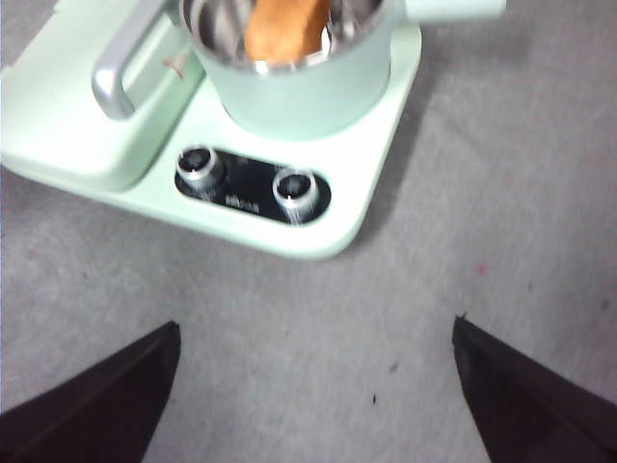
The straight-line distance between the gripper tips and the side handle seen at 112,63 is 30.2 cm.
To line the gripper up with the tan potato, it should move 2.3 cm to the left and 9.3 cm up.
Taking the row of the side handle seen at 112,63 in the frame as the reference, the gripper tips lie below it.
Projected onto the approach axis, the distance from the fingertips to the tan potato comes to 23.4 cm.
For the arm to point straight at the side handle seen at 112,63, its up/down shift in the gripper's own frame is 7.0 cm up.
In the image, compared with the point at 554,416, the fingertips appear higher.
